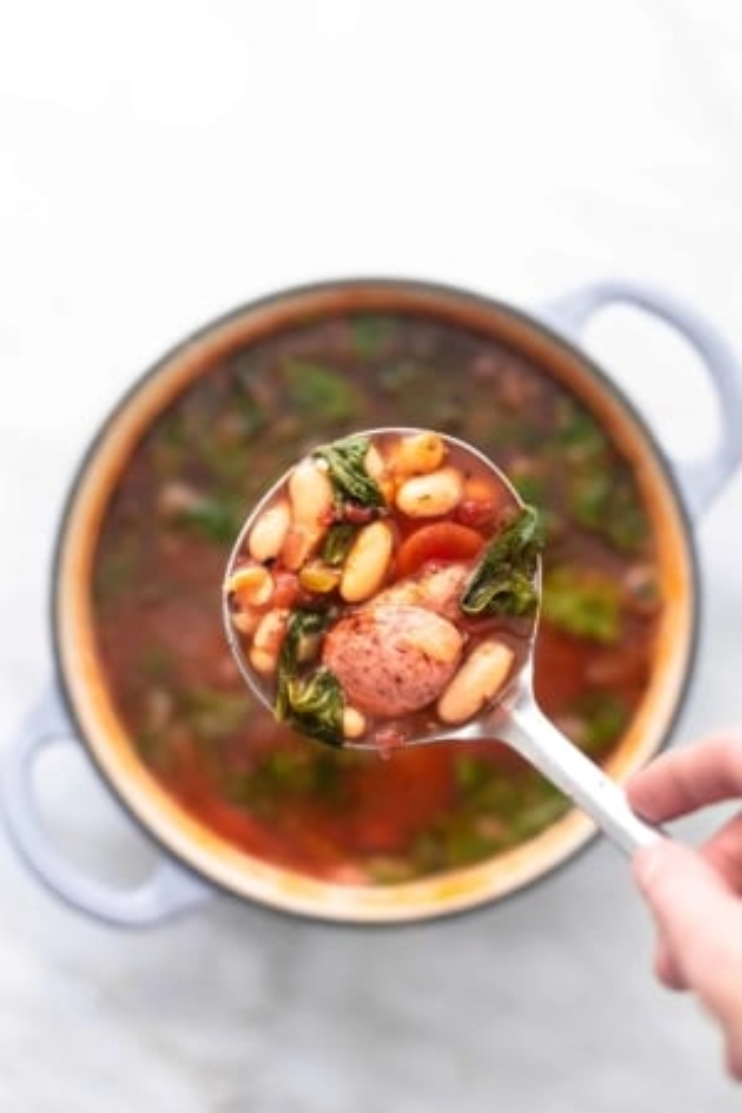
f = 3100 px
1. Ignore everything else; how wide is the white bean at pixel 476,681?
Approximately 1.1 cm.
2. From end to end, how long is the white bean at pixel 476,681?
Maybe 2.6 cm.
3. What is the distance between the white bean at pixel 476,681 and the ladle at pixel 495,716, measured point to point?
About 2.8 cm apart.
